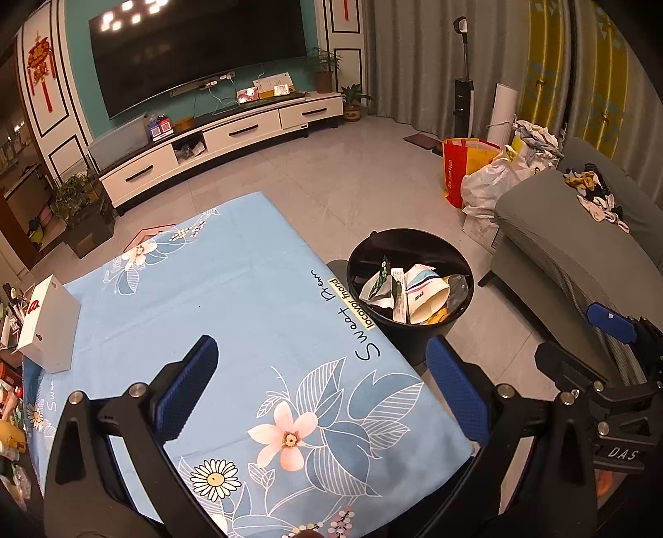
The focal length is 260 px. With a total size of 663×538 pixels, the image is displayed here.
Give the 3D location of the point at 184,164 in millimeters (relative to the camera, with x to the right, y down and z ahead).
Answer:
(-976, -732, 1534)

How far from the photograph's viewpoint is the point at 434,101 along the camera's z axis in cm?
168.7

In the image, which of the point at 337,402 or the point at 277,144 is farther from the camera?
the point at 277,144

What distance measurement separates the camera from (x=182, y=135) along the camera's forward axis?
138.9 cm

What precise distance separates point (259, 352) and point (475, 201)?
0.997 meters

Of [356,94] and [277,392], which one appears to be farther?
[356,94]

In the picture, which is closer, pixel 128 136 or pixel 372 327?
pixel 372 327

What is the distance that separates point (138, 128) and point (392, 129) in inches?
81.54

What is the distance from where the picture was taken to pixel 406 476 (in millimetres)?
209

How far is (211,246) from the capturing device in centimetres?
49.0

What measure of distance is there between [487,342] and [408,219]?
669 millimetres

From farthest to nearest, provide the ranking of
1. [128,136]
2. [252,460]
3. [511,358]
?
[128,136]
[511,358]
[252,460]

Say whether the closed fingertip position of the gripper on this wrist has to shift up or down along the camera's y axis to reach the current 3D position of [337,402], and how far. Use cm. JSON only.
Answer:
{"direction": "down", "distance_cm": 13.3}

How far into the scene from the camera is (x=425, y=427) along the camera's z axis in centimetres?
24.8

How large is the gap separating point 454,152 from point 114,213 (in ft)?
7.341

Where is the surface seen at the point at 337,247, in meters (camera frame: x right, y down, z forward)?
(0.070, -0.078, 1.054)

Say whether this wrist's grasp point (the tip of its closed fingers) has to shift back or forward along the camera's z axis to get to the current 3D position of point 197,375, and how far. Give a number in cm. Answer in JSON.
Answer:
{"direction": "back", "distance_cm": 4.6}

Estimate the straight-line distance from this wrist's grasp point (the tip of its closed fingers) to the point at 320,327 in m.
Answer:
0.232

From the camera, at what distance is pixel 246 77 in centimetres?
156.3

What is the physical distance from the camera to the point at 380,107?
7.299ft

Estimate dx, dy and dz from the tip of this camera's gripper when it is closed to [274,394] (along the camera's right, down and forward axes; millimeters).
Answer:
(-60, 129, 164)

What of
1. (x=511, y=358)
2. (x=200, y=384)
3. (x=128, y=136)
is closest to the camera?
(x=200, y=384)

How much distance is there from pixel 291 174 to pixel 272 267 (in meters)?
1.228

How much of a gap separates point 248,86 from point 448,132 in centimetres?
170.3

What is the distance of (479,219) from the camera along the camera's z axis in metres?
0.931

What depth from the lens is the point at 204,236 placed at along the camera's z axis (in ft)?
1.691

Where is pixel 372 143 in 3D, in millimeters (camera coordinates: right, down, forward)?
(400, -951, 1786)
